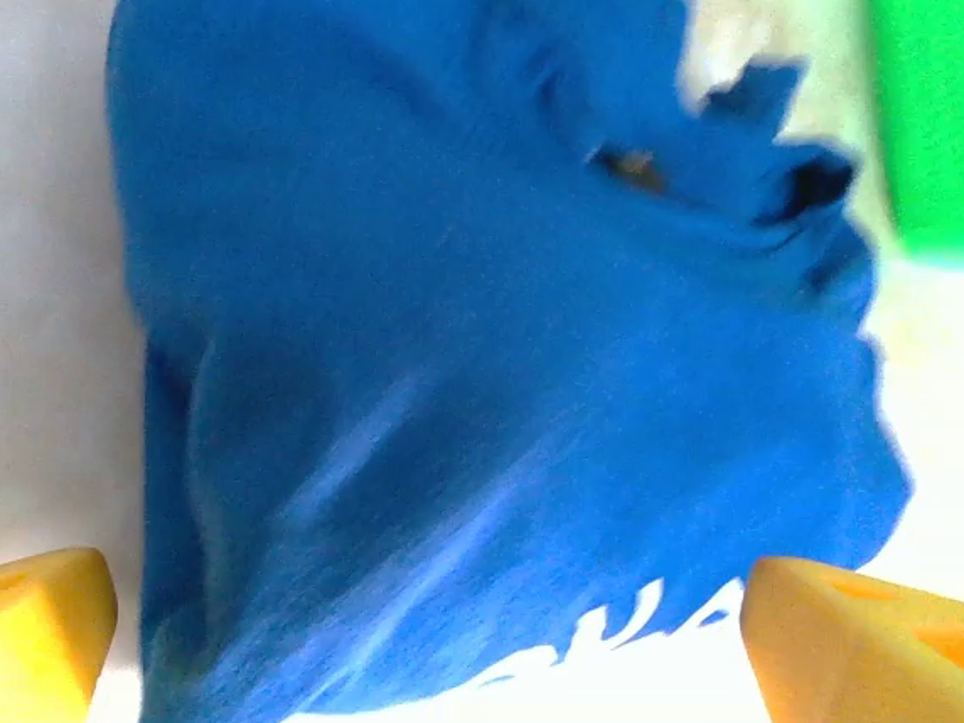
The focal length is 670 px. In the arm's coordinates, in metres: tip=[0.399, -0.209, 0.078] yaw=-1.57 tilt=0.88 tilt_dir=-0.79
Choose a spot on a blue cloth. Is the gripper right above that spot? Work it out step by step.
Blue cloth: pixel (476, 383)
Going straight down, the gripper lands at: (394, 578)
Error right in the image ≈ 0.014 m
Error up in the image ≈ 0.030 m
Image right, in the arm's axes = (cos(yaw), sin(yaw)) = (cos(-1.57), sin(-1.57)) = (0.001, -1.000)
Image up, in the arm's axes = (-sin(yaw), cos(yaw)) = (1.000, 0.001)
Move = error right × image right + error up × image up = 0.014 × (0.001, -1.000) + 0.030 × (1.000, 0.001) = (0.030, -0.014) m
Target = tip + move = (0.399, -0.209) + (0.030, -0.014) = (0.429, -0.223) m
Distance to move = √(0.030² + (-0.014)²) = 0.033 m
Lined up (within 0.02 m)? 0.033 ≥ 0.02, so no
